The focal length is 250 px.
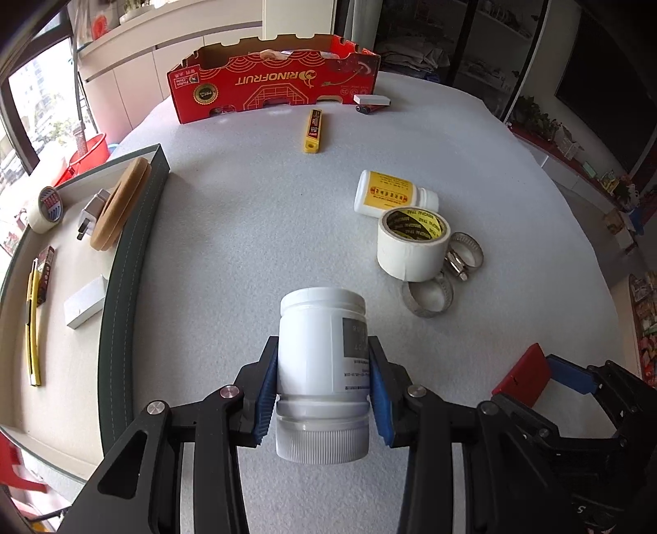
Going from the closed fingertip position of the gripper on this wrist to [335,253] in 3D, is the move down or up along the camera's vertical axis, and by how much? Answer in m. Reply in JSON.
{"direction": "up", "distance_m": 0.054}

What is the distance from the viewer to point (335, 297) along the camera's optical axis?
0.098 metres

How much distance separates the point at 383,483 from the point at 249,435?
0.100m

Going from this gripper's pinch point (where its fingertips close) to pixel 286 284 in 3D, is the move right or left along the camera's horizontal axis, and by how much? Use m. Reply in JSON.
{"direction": "left", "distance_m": 0.023}

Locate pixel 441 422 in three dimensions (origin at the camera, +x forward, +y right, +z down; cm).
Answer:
(6.2, 3.6, 4.3)

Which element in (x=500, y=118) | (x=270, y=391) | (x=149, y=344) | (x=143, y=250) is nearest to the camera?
(x=270, y=391)

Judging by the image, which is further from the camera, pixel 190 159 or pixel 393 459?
pixel 190 159

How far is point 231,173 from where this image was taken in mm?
214

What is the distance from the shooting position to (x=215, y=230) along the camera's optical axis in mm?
181

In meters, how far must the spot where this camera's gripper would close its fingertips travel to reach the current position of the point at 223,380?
0.062

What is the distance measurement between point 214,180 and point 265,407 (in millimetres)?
208

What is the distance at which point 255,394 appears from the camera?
76 mm

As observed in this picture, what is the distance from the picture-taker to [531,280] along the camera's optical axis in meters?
0.182

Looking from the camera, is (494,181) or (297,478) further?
(494,181)

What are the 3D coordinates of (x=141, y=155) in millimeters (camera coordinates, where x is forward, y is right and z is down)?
(184, -184, -127)

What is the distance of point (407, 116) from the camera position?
308mm

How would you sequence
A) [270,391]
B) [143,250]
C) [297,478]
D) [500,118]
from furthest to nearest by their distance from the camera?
[500,118]
[143,250]
[297,478]
[270,391]

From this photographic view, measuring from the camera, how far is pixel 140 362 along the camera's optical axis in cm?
12.8

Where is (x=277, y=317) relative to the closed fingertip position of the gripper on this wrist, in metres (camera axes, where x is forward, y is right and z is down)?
(0.022, -0.027, -0.012)

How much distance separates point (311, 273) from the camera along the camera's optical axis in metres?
0.169

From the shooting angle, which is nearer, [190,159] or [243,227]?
[243,227]

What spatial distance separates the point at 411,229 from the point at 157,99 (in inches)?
57.12

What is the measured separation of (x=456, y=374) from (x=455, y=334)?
0.094 ft

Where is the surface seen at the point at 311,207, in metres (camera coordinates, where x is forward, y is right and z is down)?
(0.197, -0.008, -0.059)

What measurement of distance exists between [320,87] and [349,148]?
13.6cm

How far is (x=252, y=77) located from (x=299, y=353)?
33.7 centimetres

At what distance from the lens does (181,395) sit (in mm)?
123
